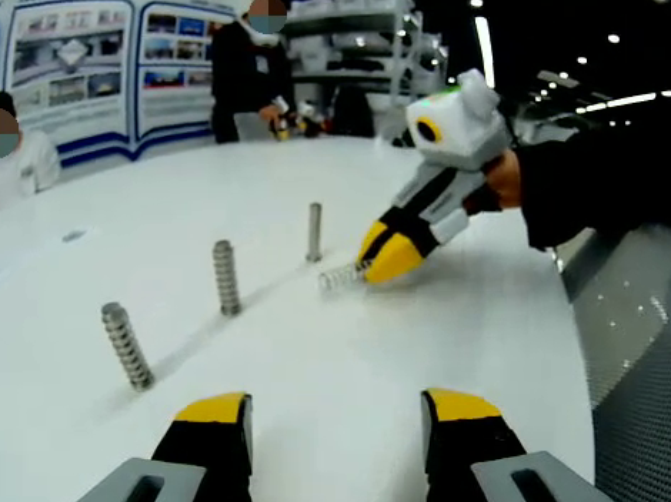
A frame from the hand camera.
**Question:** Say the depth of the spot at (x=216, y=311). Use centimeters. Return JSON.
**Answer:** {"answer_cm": 22.0}

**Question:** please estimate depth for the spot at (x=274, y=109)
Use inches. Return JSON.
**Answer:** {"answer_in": 50.0}

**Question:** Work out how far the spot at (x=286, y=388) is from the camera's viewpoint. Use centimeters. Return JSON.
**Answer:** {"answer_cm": 16.2}

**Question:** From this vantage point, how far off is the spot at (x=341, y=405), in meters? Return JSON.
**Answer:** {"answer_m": 0.154}

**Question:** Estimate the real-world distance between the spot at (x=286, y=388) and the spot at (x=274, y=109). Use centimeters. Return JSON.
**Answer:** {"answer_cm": 135.2}

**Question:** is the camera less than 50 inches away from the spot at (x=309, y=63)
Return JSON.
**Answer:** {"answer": false}

